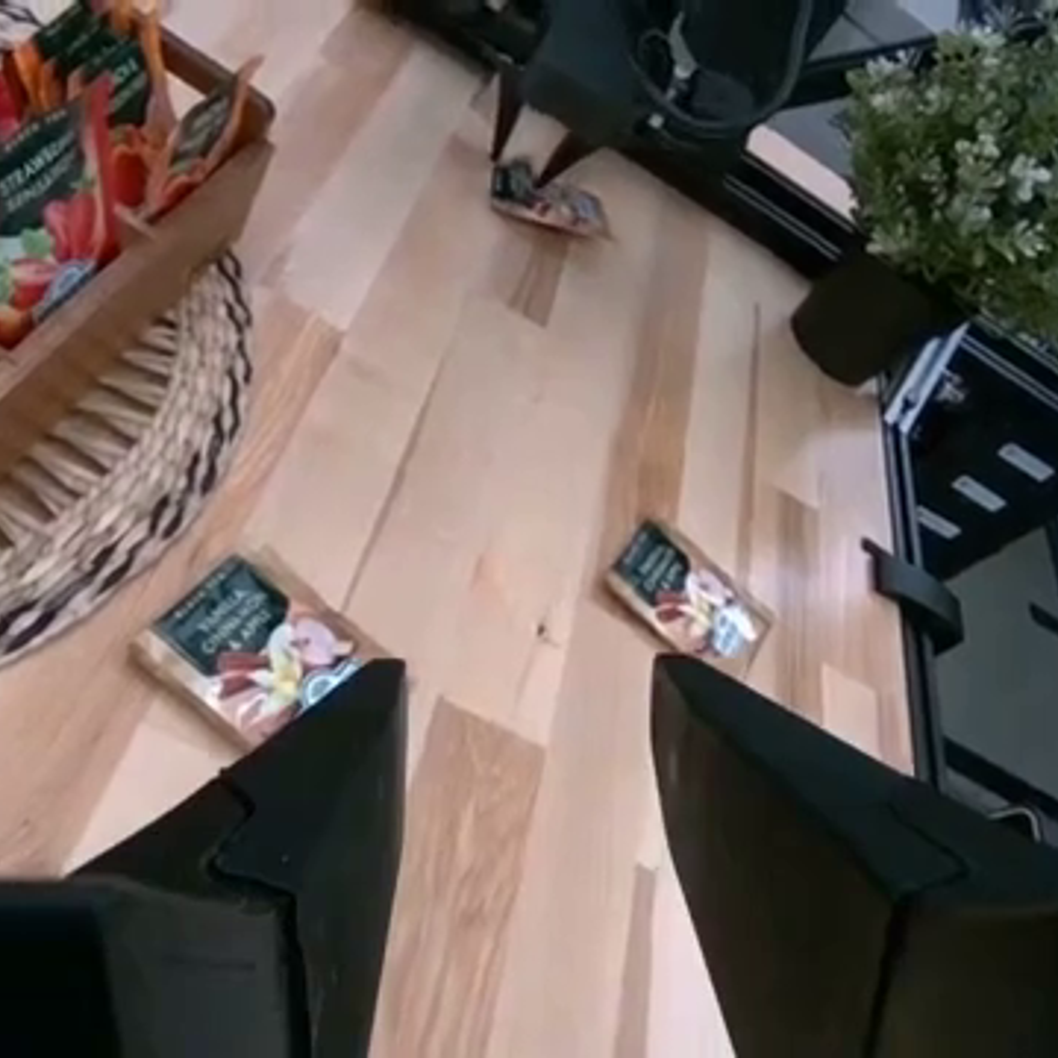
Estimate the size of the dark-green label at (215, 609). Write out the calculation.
Physical size ≈ 3.1 cm
Opposite edges: (193, 587), (258, 652)
Apparent size = √((258 - 193)² + (652 - 587)²) = 92 px
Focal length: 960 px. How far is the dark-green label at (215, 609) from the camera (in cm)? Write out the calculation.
Distance = focal length · physical size / apparent size = 960 · 3.1 / 92 = 32.3 cm
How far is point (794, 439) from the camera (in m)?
0.541
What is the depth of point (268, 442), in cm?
36.5
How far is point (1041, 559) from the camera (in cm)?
253.3
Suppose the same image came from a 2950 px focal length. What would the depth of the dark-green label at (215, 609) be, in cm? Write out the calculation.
Distance = focal length · physical size / apparent size = 2950 · 3.1 / 92 = 99.4 cm
